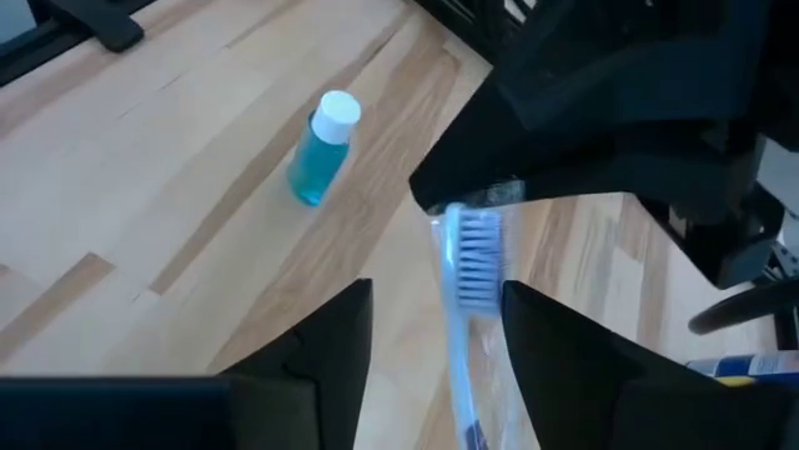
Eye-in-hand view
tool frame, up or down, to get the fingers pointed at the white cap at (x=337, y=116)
up
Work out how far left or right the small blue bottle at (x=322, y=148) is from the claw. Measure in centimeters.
5.5 centimeters left
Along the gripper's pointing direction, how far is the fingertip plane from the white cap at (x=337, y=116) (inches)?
5.1 inches
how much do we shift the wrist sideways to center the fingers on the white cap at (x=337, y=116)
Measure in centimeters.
4.4 centimeters left
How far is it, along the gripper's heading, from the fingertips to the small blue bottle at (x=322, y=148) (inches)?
5.5 inches
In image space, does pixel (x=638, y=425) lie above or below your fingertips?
below
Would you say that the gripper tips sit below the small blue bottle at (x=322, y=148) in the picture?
yes
